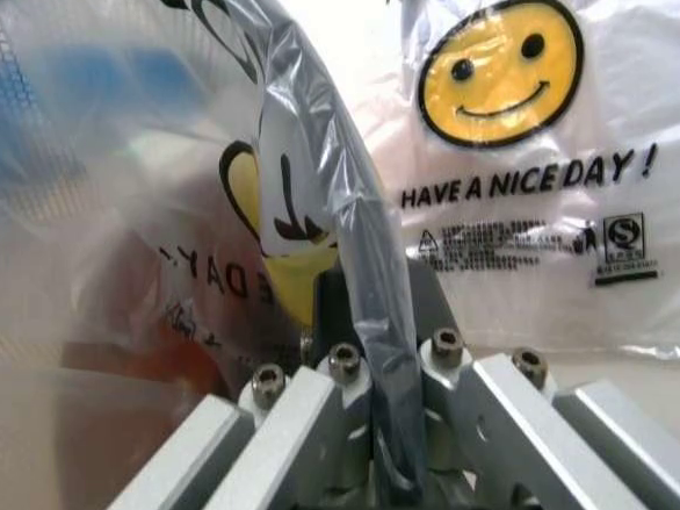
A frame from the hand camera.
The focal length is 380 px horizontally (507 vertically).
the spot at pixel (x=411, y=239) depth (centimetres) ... 38.9
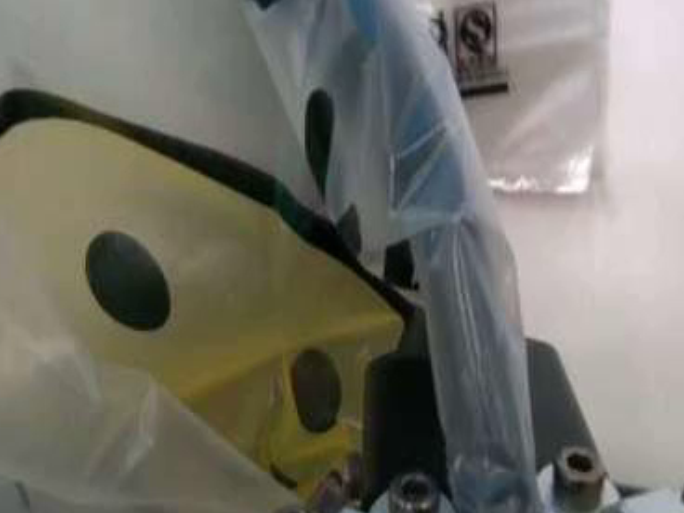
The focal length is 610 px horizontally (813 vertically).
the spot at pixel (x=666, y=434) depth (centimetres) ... 40.1
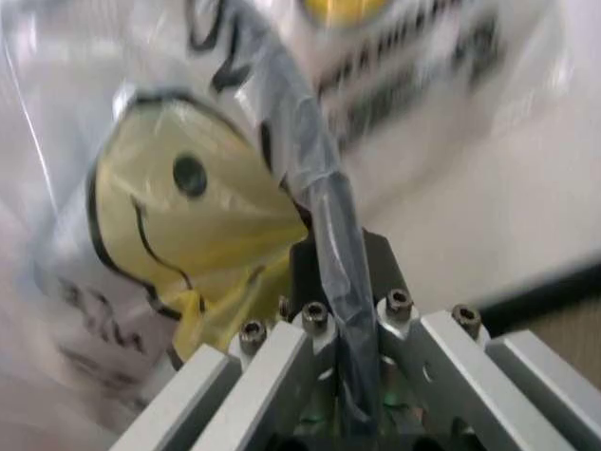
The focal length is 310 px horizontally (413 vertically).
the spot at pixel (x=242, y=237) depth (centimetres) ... 13.4
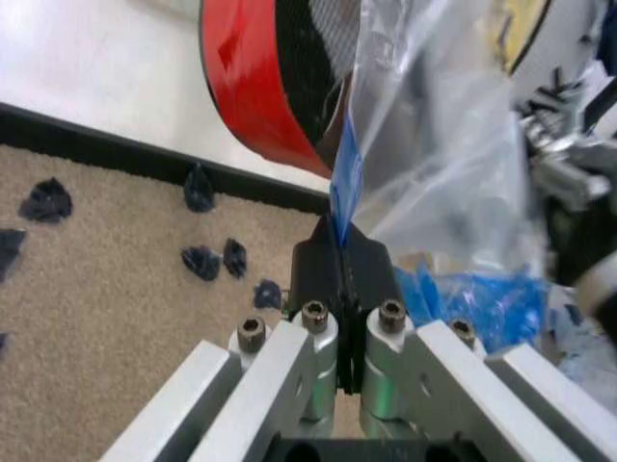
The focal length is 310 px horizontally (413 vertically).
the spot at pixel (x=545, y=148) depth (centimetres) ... 21.6
